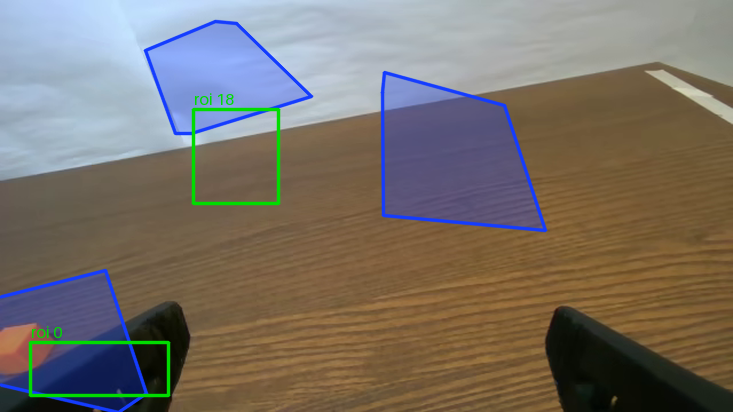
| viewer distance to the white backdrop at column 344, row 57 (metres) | 0.562 |
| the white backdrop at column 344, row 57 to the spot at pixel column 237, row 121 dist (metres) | 0.197 |
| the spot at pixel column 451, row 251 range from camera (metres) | 0.336 |
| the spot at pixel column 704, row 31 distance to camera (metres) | 0.594 |
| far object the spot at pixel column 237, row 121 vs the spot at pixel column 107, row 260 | spot at pixel column 237, row 121 |
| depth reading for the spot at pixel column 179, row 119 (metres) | 0.586 |
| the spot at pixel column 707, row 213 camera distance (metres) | 0.329 |
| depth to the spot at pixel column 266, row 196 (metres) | 0.457 |
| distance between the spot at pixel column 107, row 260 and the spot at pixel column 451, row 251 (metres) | 0.359 |
